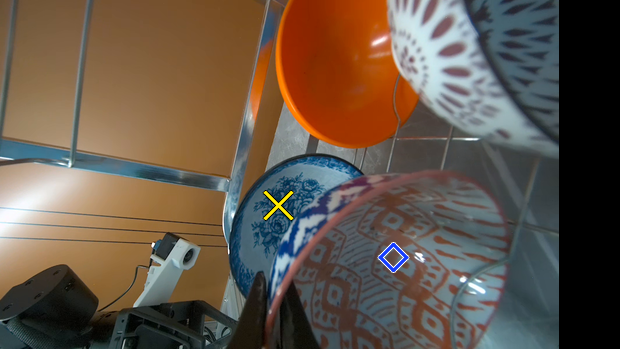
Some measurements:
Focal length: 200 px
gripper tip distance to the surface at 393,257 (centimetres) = 7.9
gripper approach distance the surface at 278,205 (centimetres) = 8.5
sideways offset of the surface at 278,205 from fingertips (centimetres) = right 0.7
